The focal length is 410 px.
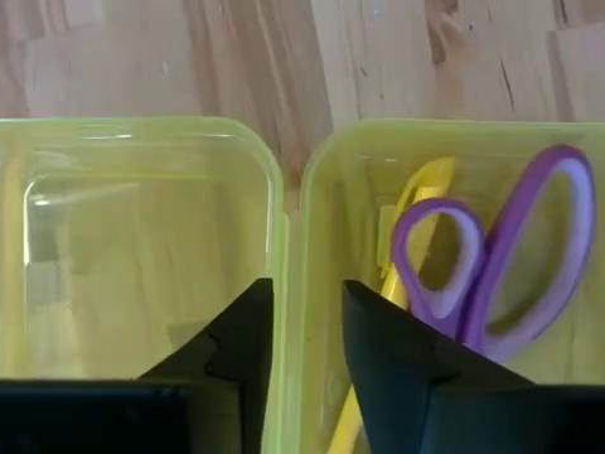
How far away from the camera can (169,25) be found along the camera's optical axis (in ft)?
0.563

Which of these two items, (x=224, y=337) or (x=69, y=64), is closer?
(x=224, y=337)

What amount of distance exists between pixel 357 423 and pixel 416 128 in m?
0.124

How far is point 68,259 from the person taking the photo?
0.585ft

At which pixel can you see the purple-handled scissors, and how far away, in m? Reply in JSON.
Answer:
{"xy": [501, 266], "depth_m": 0.161}

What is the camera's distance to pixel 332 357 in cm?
17.5

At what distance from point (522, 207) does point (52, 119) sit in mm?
199

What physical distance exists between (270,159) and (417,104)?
6.4cm

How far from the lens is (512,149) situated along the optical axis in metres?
0.169

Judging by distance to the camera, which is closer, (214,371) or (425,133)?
(214,371)

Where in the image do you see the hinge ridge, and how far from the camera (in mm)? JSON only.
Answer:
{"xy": [293, 240], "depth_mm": 172}

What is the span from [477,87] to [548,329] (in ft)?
0.338

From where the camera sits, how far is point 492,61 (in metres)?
0.169

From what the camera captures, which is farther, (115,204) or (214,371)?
(115,204)

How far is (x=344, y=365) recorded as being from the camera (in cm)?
17.6

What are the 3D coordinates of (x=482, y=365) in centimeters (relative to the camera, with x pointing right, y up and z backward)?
(2.8, -2.2, -6.5)

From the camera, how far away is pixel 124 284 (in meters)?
0.178

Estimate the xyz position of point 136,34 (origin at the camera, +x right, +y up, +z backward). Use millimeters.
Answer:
(-72, 83, -172)

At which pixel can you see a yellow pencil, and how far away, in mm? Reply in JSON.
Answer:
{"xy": [411, 240], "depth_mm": 162}

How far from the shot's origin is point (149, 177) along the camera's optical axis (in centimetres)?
17.5
